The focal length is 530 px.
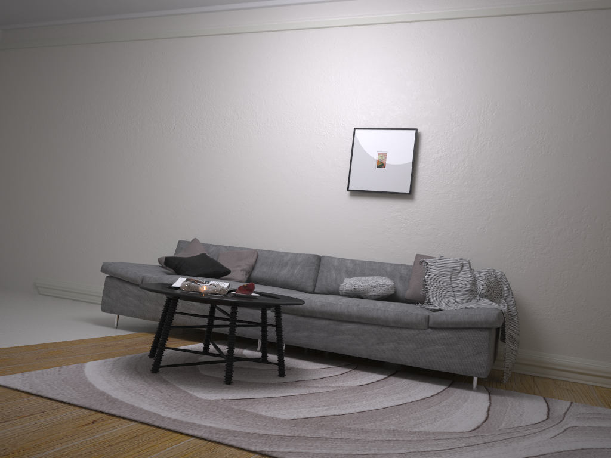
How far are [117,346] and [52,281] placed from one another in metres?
3.02

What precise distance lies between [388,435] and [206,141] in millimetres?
3967

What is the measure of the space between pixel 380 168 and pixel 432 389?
6.94 ft

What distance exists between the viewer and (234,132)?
5267 millimetres

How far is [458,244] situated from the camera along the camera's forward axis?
4372 mm

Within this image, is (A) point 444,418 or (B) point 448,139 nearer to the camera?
(A) point 444,418

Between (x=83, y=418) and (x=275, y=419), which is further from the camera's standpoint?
(x=275, y=419)

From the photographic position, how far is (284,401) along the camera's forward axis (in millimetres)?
2462

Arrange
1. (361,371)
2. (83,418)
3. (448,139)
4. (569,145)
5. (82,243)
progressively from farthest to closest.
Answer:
1. (82,243)
2. (448,139)
3. (569,145)
4. (361,371)
5. (83,418)

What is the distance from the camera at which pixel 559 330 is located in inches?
159

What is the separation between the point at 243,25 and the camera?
5357mm

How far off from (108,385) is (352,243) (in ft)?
8.78

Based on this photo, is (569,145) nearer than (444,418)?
No

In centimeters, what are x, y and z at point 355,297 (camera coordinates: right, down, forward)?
(21, 50, 390)

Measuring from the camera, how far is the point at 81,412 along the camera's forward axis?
201 centimetres

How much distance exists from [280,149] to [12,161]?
11.7ft

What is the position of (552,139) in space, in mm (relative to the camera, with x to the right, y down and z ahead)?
(1795, -718, 4197)

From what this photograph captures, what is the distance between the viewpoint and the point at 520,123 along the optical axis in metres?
4.30

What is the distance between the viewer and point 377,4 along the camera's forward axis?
4862 mm

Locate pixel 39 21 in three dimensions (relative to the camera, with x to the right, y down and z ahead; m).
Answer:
(-3.45, -2.50, 6.35)

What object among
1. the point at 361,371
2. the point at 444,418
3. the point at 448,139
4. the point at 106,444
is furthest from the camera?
the point at 448,139

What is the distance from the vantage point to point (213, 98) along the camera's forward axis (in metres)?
5.40

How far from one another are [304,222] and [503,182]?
5.84 ft
